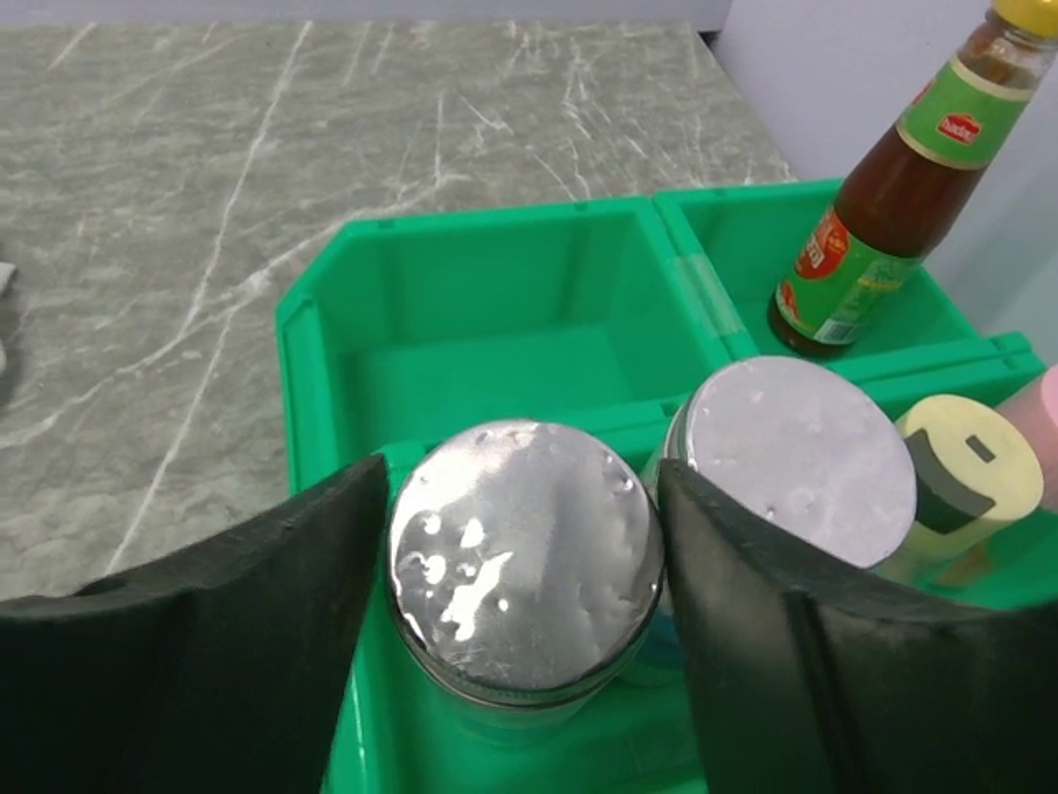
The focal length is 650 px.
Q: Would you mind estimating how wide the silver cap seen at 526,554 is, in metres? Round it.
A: 0.05m.
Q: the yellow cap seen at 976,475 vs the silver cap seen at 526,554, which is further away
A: The yellow cap.
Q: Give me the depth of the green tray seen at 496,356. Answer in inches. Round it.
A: 13in.
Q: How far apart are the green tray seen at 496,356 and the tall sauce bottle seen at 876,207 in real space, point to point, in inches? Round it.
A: 8in.
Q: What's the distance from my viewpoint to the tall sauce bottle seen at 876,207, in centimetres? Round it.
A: 29cm.
